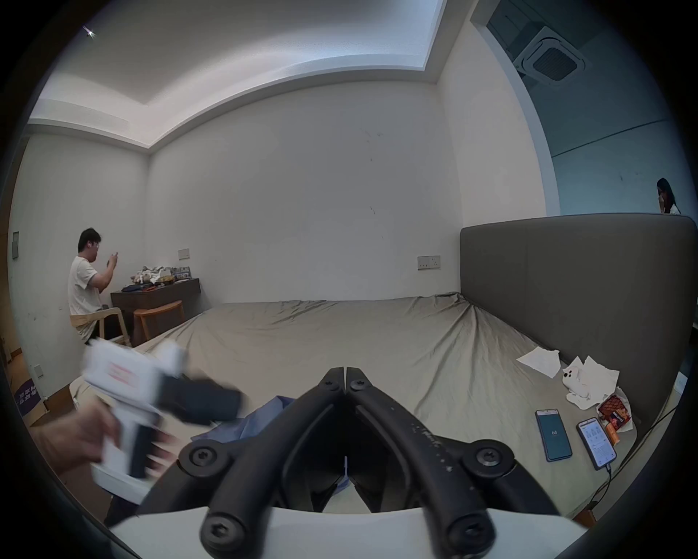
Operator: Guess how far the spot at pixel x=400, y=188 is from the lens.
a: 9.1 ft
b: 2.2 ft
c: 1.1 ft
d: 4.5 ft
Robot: d
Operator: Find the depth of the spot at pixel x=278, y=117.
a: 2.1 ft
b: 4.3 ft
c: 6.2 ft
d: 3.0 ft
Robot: b
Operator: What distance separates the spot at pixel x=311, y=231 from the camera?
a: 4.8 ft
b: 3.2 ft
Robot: a
